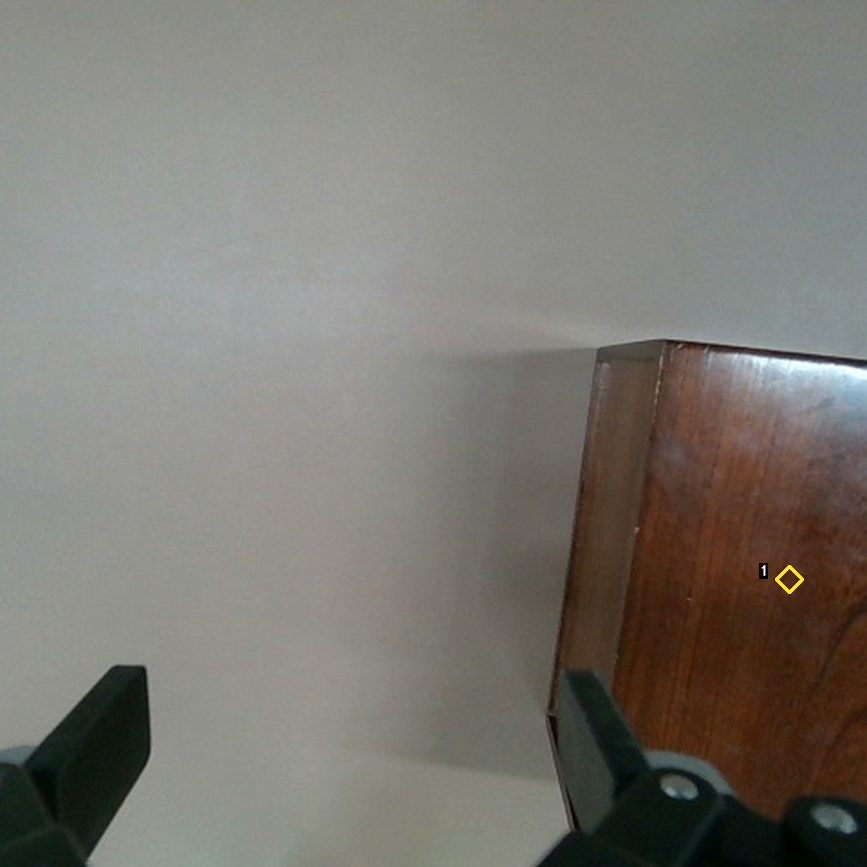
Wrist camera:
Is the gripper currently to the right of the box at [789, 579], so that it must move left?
No
